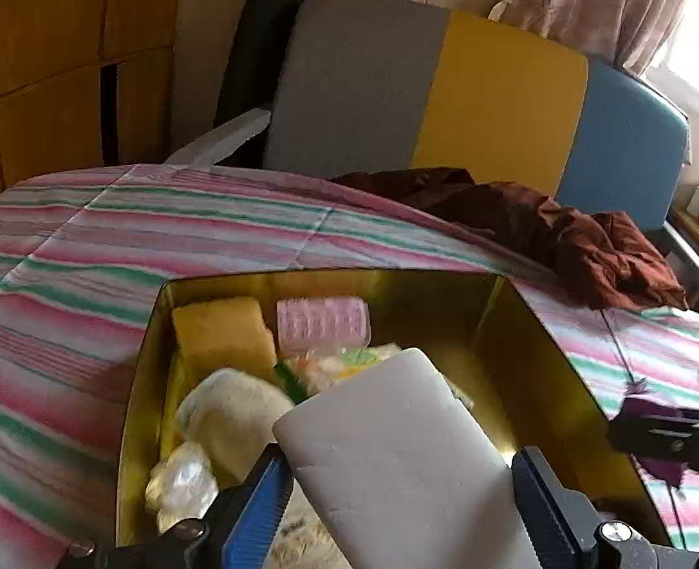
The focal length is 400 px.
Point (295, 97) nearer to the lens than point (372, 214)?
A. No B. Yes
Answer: A
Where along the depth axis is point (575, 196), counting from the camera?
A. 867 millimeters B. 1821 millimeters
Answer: A
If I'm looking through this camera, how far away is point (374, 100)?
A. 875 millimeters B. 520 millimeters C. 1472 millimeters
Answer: A
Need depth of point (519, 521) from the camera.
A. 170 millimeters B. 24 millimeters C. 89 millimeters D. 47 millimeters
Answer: C
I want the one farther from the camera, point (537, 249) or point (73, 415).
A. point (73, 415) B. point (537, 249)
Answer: B
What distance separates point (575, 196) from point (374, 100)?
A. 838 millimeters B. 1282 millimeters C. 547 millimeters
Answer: C
